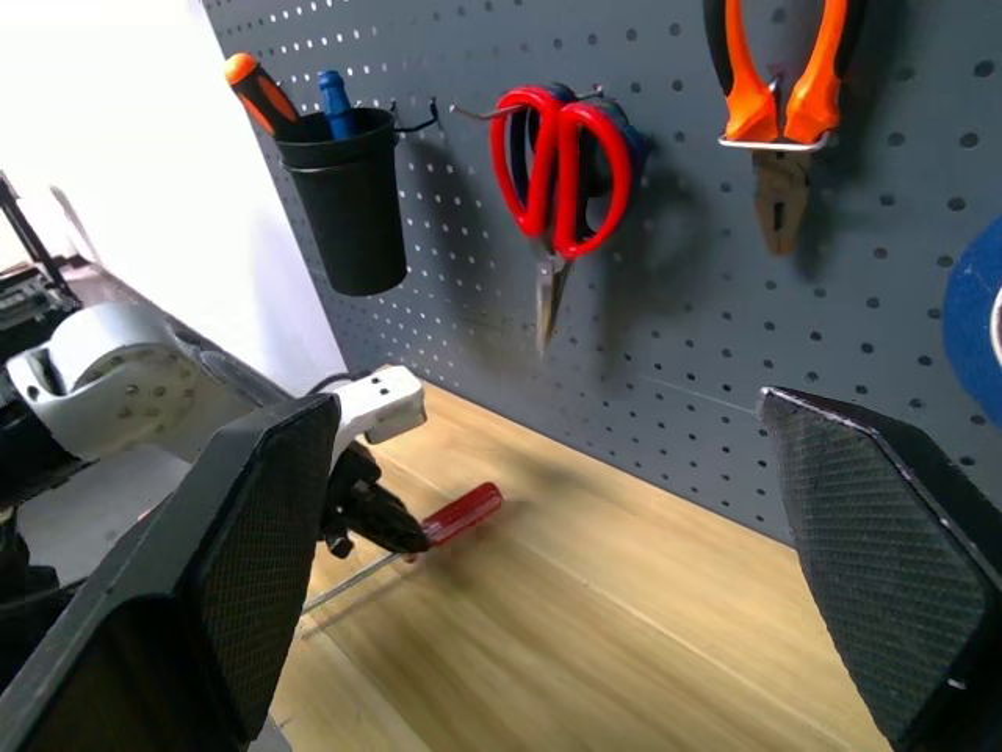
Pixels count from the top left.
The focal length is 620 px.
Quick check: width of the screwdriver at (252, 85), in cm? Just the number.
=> 2.5
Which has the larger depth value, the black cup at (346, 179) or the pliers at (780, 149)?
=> black cup
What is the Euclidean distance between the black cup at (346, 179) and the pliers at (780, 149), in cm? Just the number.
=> 26.4
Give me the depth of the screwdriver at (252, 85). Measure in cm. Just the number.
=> 37.2
